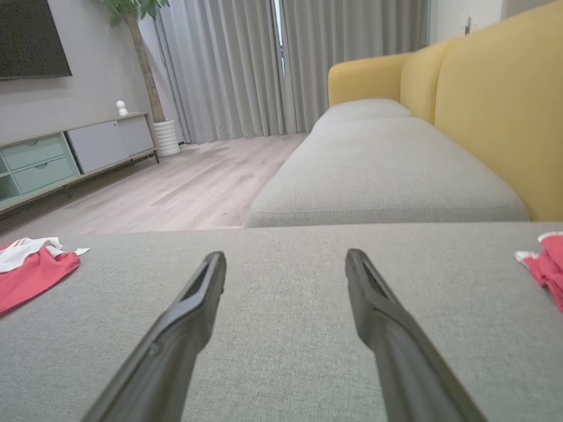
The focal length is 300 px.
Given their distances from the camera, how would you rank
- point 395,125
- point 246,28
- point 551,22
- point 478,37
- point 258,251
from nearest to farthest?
point 258,251 → point 551,22 → point 478,37 → point 395,125 → point 246,28

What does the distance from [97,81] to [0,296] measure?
306.8 cm

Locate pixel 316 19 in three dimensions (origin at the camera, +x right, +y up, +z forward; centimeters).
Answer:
(36.8, 198.8, 325.1)

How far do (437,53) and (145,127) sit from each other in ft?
8.15

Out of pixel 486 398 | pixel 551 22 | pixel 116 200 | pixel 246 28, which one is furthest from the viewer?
pixel 246 28

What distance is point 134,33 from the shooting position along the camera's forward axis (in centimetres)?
300.3

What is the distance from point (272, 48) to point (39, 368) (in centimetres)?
374.3

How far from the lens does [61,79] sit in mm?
2458

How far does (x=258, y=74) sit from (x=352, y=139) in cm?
292.8

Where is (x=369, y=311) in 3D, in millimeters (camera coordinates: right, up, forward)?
(24, -27, 79)

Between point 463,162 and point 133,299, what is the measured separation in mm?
726

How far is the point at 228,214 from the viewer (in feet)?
5.04

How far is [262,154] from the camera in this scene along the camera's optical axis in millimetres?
2776

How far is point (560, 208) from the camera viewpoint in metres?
0.50

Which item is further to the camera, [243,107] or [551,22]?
[243,107]

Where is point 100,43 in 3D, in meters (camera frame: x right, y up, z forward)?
(-1.677, 1.547, 2.840)

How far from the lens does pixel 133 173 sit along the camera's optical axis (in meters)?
2.80

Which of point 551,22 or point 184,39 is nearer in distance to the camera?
point 551,22

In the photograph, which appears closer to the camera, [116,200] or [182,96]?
[116,200]

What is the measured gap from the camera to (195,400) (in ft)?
0.64

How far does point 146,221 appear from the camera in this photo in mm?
1604

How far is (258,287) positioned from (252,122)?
3693 mm

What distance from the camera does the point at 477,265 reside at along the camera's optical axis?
11.61 inches
